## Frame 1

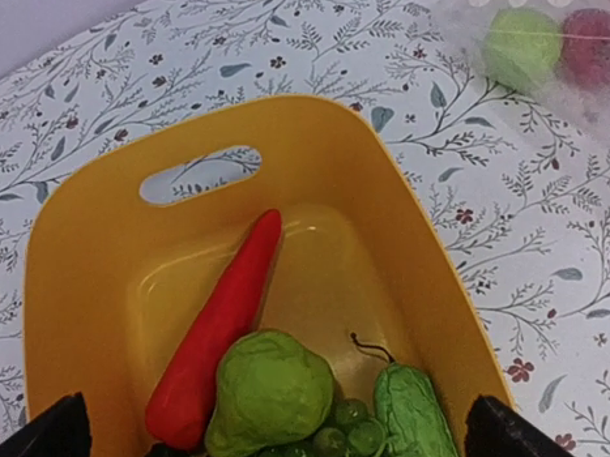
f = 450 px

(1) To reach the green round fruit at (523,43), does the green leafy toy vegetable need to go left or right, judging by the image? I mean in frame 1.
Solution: Right
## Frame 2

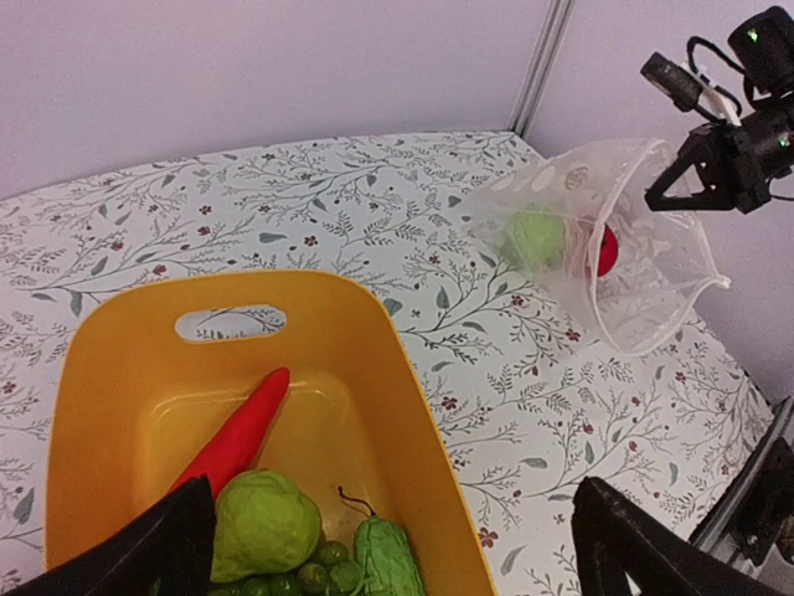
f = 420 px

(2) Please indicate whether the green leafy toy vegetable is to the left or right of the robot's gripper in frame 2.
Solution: Left
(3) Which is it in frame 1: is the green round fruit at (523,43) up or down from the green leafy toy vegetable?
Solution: Up
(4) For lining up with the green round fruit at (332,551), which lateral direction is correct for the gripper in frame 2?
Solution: Left
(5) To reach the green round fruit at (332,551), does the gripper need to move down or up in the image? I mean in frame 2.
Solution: Down
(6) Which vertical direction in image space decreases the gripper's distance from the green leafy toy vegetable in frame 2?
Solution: Down
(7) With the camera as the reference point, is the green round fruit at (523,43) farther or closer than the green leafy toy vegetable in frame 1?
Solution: Farther
